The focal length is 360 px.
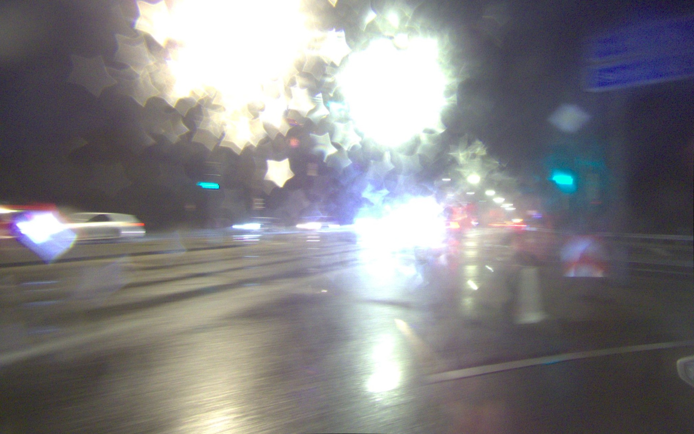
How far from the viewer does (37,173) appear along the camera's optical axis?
2678 cm

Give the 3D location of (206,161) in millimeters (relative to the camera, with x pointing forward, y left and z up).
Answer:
(15227, 6140, 2376)

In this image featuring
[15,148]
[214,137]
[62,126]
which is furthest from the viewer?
[15,148]

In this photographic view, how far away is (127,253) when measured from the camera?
11078mm

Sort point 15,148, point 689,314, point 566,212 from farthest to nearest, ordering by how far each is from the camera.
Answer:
point 15,148 > point 566,212 > point 689,314

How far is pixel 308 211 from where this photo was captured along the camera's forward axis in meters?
56.5

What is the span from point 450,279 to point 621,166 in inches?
175

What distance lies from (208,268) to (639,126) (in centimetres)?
1053

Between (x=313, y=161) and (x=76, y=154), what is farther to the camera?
(x=76, y=154)

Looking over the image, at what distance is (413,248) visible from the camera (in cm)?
1560

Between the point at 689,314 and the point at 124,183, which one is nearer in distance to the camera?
the point at 689,314

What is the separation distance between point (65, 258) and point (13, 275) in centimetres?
271

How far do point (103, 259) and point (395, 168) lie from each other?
1152 inches

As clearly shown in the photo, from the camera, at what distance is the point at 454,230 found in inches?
1156

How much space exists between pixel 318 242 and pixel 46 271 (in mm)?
10973

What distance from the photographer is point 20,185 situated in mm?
26398

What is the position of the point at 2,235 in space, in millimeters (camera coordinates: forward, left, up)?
(15978, 15598, -705)

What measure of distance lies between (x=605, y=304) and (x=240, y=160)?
181 ft

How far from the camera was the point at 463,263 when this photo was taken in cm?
1172

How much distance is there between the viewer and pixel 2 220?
52.3 ft

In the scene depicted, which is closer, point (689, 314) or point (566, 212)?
point (689, 314)

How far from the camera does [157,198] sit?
131 ft

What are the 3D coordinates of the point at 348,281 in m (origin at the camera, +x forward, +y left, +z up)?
(7.75, 0.02, -1.30)
